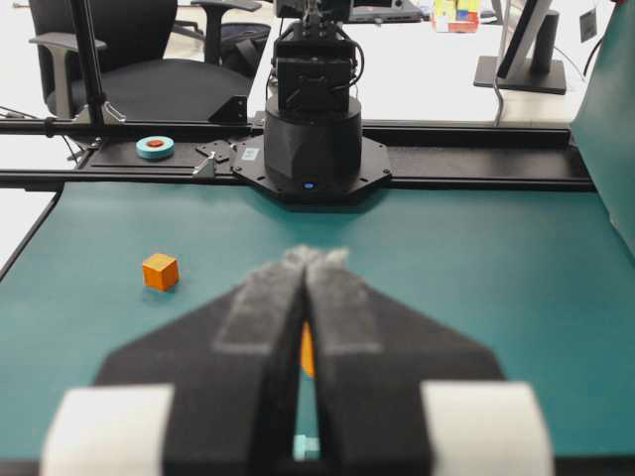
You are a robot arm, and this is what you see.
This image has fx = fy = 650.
- Which is closer: the spot at pixel x=577, y=31, the spot at pixel x=42, y=189?
a. the spot at pixel x=577, y=31
b. the spot at pixel x=42, y=189
- b
- What's the depth to the spot at pixel x=593, y=140?
a. 81.8 cm
b. 39.0 cm
- a
- I'd like the distance from the camera to the spot at pixel x=116, y=18.
a. 40.1 cm
b. 394.7 cm
c. 85.9 cm
d. 184.2 cm
- d
- The spot at pixel x=523, y=360 is how far from the camera?
a. 5.0 cm
b. 8.8 cm
- b
